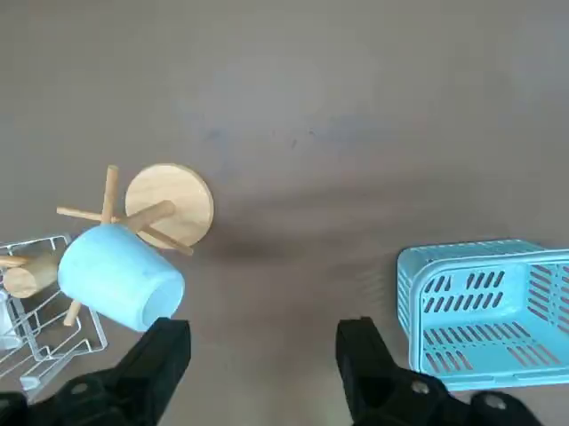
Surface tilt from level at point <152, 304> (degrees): 69
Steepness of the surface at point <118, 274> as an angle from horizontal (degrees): 44
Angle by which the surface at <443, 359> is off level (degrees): 82
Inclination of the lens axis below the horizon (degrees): 79
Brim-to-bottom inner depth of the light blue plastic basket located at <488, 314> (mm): 152
